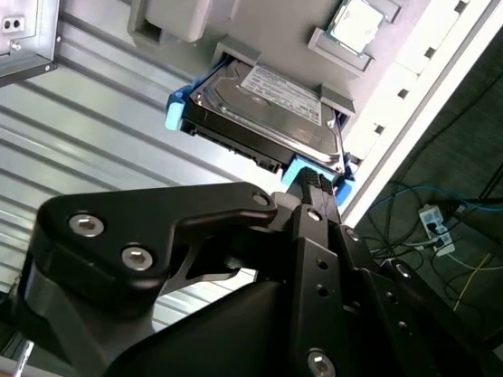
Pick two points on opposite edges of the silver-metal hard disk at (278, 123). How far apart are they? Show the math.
Real size ≈ 9.6 cm
Edges: (200, 86), (342, 154)
Size in the image = sqrt((342 - 200)^2 + (154 - 86)^2) = 157 px
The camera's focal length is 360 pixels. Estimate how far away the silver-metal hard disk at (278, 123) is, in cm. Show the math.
Distance = focal length * real size / size in the image = 360 * 9.6 / 157 = 22.0 cm
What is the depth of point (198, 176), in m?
0.40
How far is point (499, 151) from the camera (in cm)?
120.8
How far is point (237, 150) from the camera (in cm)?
21.1
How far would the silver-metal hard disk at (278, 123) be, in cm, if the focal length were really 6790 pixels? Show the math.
Distance = focal length * real size / size in the image = 6790 * 9.6 / 157 = 415.2 cm
